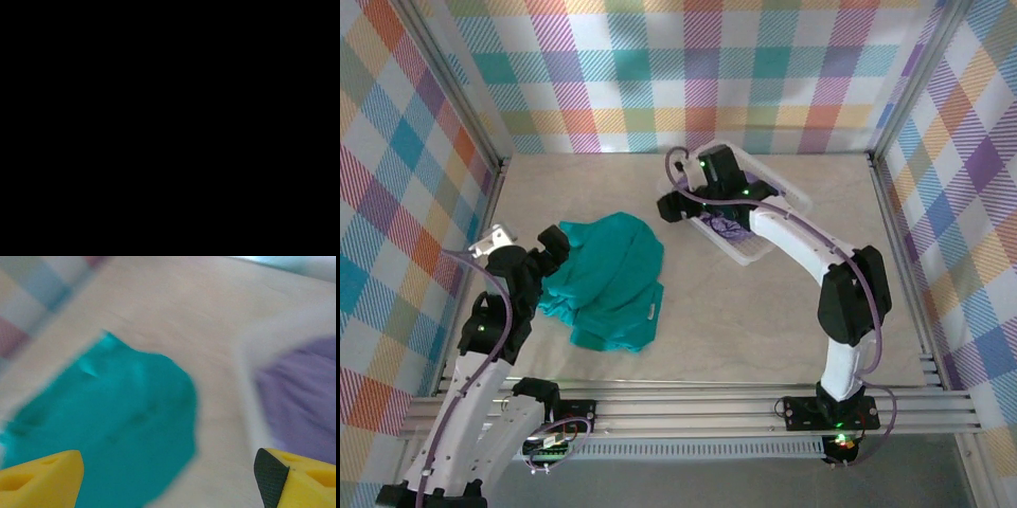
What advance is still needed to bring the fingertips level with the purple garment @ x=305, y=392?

Approximately 176 mm.

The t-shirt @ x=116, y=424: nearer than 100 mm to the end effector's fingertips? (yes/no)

No.

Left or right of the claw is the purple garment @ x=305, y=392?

Right.

